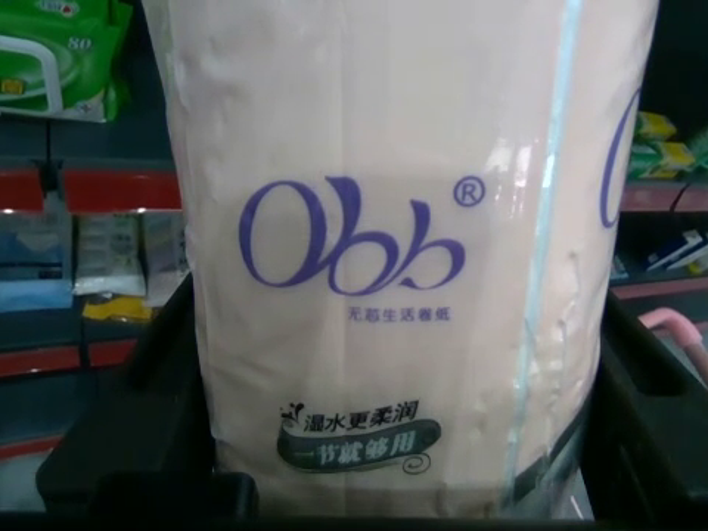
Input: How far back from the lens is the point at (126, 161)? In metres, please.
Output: 0.414 m
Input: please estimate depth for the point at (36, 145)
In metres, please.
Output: 0.394 m
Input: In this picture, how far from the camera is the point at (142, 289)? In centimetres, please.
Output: 75.7 cm
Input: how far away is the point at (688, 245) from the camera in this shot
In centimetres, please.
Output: 120.7 cm
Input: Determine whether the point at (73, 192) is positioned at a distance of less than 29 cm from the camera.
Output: No
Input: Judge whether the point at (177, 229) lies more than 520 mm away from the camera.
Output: Yes
